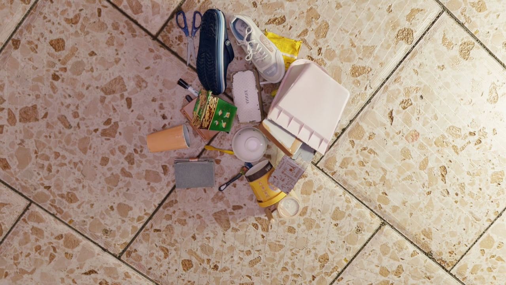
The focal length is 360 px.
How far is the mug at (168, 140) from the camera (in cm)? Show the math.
Edge pixels: (147, 143), (189, 135)
True span across the line of sight ≈ 13.7 cm
Span in pixels = sqrt((189 - 147)^2 + (143 - 135)^2) = 43 px
Depth = focal length * true span / span in pixels = 360 * 13.7 / 43 = 114.7 cm
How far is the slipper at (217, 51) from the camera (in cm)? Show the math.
Edge pixels: (221, 11), (212, 93)
True span across the line of sight ≈ 25.4 cm
Span in pixels = sqrt((221 - 212)^2 + (93 - 11)^2) = 82 px
Depth = focal length * true span / span in pixels = 360 * 25.4 / 82 = 111.5 cm
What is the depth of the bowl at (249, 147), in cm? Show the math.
Edge pixels: (231, 144), (267, 144)
True span across the line of sight ≈ 11.5 cm
Span in pixels = 267 - 231 = 36 px
Depth = focal length * true span / span in pixels = 360 * 11.5 / 36 = 115.0 cm
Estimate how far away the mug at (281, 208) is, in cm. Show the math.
Edge pixels: (268, 219), (299, 200)
True span across the line of sight ≈ 12.3 cm
Span in pixels = sqrt((299 - 268)^2 + (219 - 200)^2) = 36 px
Depth = focal length * true span / span in pixels = 360 * 12.3 / 36 = 123.0 cm
